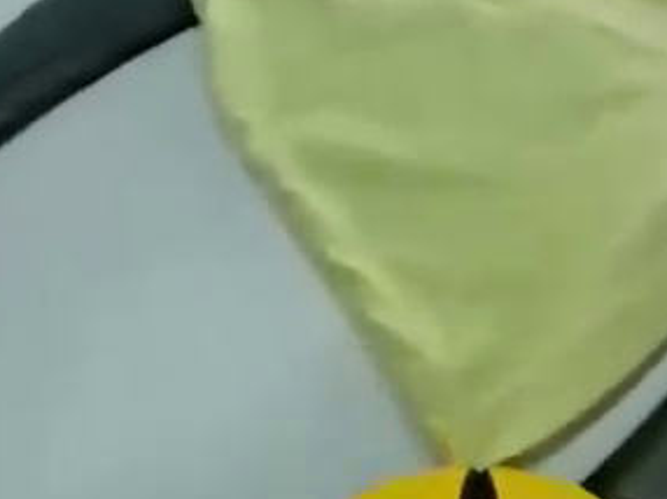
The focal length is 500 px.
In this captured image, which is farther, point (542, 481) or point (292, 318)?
point (292, 318)

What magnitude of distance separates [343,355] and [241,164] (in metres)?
0.078

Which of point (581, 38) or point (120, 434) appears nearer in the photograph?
point (120, 434)

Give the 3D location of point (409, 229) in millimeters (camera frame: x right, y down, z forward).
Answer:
(24, -6, 154)

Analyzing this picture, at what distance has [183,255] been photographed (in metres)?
0.158

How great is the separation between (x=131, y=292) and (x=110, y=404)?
36mm

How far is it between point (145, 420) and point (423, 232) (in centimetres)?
10.3

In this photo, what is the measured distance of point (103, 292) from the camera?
154 millimetres

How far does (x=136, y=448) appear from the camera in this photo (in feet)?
0.423

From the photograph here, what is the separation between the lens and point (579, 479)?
4.59 inches

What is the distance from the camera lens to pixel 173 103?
194 millimetres

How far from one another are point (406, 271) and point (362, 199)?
3.0 centimetres

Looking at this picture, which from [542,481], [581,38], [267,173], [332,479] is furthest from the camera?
[581,38]

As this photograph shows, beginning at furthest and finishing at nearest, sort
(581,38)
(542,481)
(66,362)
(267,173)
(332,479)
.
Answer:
1. (581,38)
2. (267,173)
3. (66,362)
4. (332,479)
5. (542,481)

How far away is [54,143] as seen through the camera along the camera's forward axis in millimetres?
191

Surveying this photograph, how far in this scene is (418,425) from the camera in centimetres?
12.8

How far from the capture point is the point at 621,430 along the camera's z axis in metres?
0.121

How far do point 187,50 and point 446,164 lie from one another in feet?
0.444

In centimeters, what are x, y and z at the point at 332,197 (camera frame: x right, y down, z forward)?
(-0.1, -1.7, 16.3)

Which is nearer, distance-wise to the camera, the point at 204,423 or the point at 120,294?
the point at 204,423

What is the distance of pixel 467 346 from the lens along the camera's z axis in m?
0.134

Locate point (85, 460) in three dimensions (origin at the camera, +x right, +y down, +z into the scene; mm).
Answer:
(-80, 60, 128)
